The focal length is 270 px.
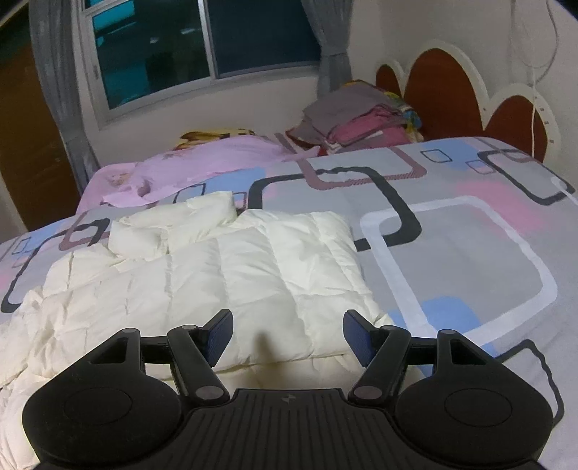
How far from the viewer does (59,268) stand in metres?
0.317

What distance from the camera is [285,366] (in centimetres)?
19.4

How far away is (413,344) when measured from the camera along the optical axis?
0.279 feet

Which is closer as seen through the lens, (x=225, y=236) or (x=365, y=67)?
(x=225, y=236)

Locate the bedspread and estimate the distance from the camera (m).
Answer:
(470, 253), 0.299 m

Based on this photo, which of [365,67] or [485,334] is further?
[365,67]

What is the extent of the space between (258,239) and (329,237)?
85 millimetres

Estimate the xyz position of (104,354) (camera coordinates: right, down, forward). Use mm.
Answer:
(-61, 33, 68)

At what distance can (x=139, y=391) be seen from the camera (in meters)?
0.052

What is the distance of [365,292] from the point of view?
9.46 inches

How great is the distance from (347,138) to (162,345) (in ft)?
4.238

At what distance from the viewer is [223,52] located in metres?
1.399

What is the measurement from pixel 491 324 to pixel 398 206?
232mm

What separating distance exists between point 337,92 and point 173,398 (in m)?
1.729

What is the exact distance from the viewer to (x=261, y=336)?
0.219 m

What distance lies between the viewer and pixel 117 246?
0.345 metres

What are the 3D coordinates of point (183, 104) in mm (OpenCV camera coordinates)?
(-711, -990, 1510)

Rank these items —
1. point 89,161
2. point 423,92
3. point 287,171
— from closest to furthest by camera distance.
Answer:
point 287,171 → point 423,92 → point 89,161
